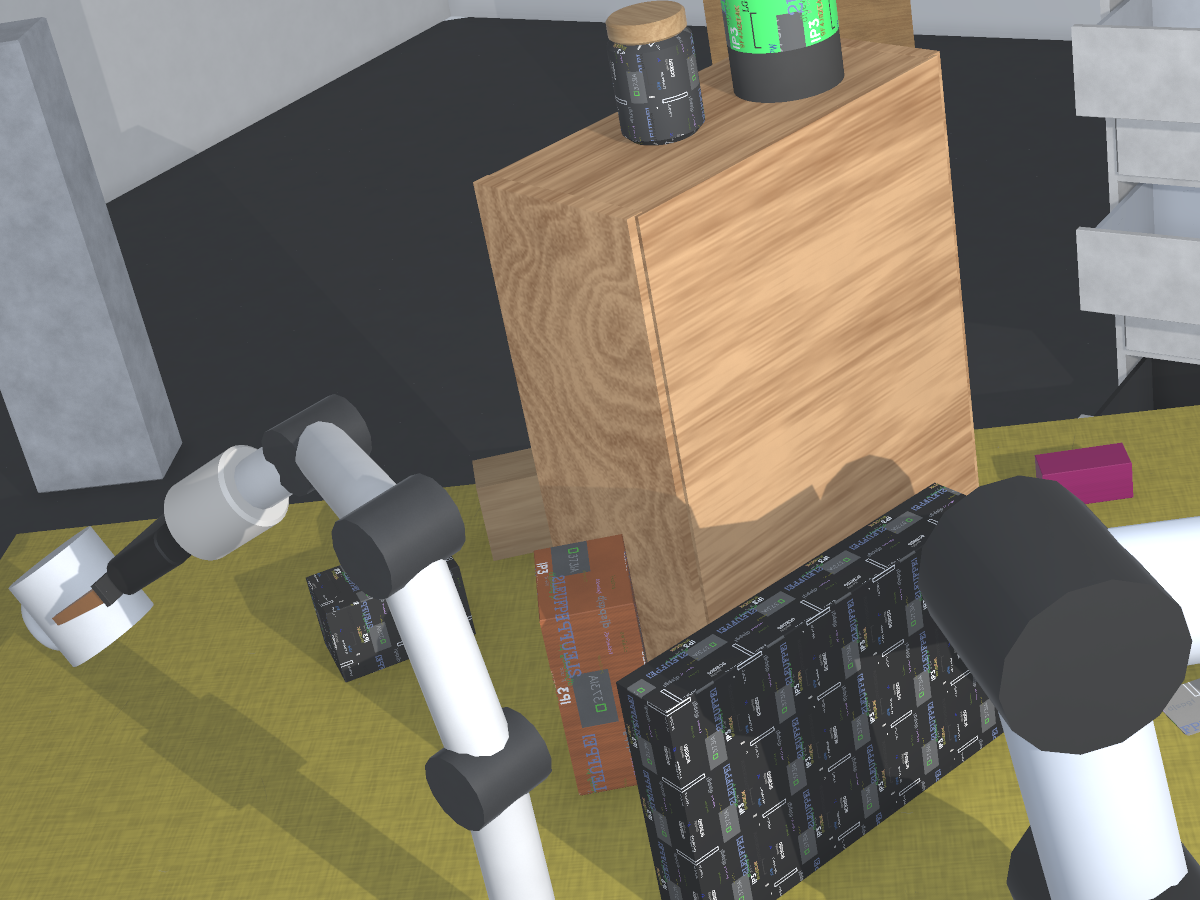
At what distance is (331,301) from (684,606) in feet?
9.232

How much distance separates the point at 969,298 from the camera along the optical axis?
368.0 centimetres

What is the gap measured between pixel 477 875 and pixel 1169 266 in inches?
67.85

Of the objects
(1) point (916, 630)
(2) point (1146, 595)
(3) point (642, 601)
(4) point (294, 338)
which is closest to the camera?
(2) point (1146, 595)

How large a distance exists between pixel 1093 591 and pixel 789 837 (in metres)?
0.440

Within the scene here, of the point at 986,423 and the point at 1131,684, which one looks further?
the point at 986,423

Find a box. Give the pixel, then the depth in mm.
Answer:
(801, 717), 1282 mm

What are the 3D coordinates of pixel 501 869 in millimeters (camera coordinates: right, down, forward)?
(-62, 265, 1216)

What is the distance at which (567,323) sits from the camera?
1.443 meters

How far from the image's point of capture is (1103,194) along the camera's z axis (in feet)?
13.084

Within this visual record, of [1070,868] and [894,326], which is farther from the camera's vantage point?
[894,326]

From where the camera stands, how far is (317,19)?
553.4 cm

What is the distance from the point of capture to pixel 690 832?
1.245 metres

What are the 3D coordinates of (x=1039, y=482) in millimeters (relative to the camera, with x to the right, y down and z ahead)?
(234, 17, 1027)

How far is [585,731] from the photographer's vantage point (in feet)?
4.683

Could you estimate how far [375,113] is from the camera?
528.7cm

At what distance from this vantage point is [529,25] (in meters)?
5.762

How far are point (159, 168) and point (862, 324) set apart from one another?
3925 millimetres
